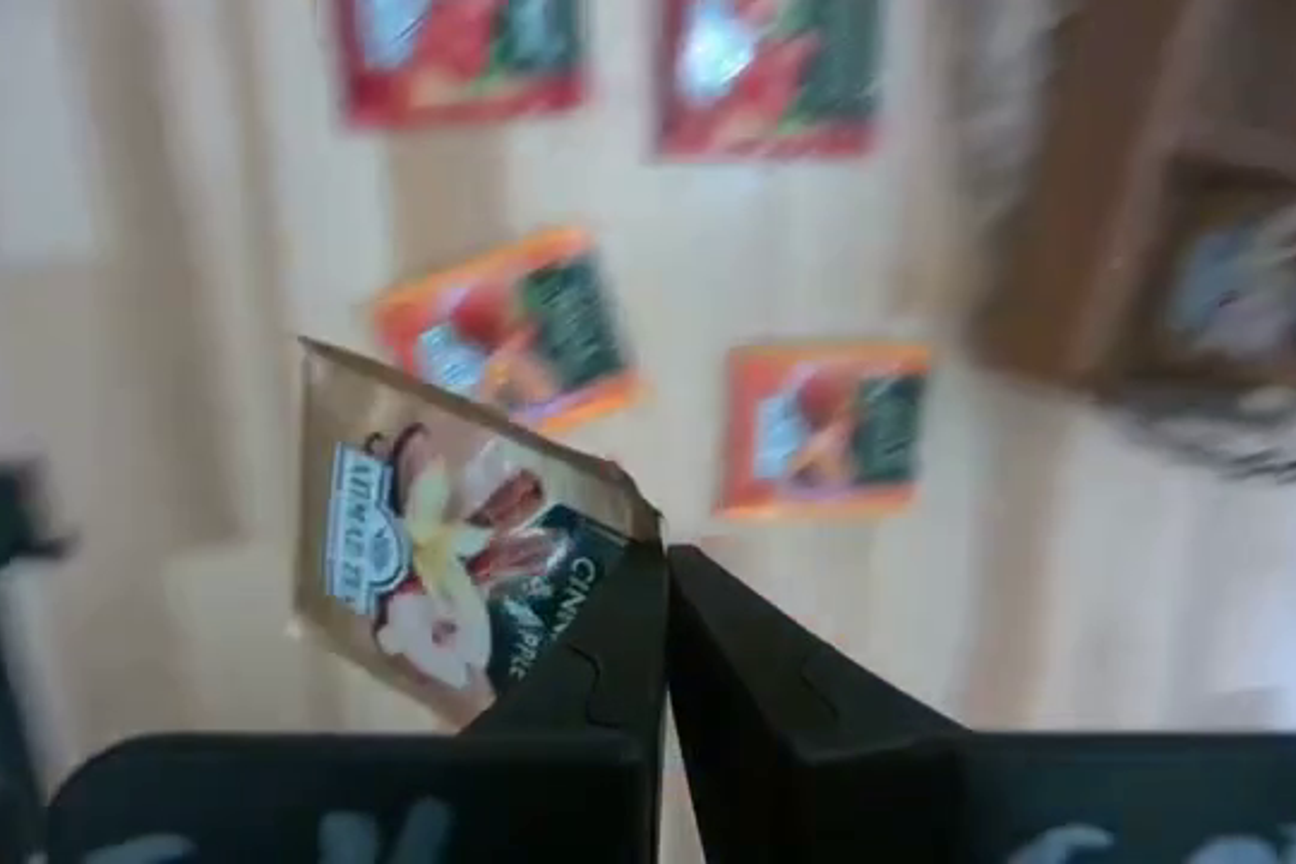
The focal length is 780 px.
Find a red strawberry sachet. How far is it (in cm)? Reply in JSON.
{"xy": [450, 61], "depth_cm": 23.7}
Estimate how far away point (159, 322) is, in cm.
24.4
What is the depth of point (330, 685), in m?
0.287
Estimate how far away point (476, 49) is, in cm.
23.8
